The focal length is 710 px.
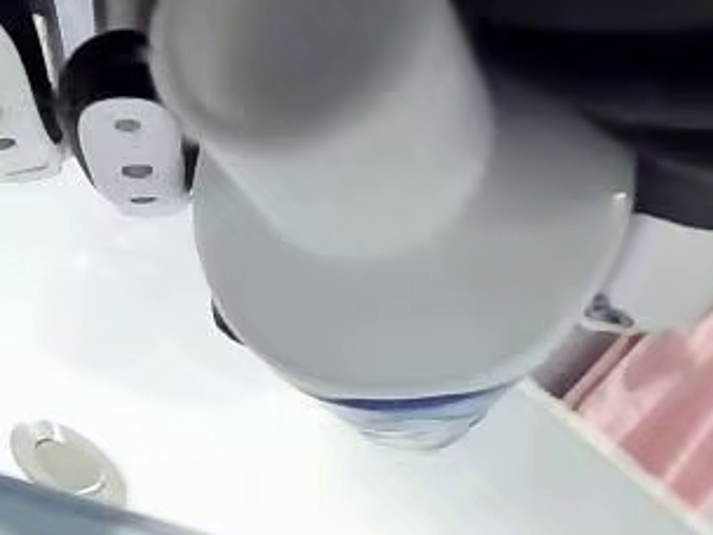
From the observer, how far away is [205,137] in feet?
0.20

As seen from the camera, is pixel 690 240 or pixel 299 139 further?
pixel 690 240

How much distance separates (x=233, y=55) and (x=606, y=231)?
0.04m

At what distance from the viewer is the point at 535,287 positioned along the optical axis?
0.254ft

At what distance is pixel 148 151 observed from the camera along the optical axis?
10.7 centimetres

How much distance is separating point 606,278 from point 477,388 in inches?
0.77

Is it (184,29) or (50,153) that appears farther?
(50,153)

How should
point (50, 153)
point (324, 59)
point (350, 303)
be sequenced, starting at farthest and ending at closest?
point (50, 153), point (350, 303), point (324, 59)

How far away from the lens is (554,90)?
0.07 m

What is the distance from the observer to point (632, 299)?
0.10 m

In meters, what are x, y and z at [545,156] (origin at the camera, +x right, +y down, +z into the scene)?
(0.019, -0.011, 0.071)

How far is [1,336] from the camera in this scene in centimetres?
27.6

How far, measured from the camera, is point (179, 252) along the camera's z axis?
0.31 meters

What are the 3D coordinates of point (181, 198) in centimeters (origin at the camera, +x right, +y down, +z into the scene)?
(-3.1, -1.2, 12.1)

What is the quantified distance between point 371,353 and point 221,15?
42 mm

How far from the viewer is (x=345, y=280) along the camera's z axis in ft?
0.27

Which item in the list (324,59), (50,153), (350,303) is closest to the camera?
(324,59)

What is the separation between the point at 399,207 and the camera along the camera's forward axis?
6.9 centimetres

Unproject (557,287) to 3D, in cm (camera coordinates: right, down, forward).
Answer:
(2.1, 0.2, 7.7)
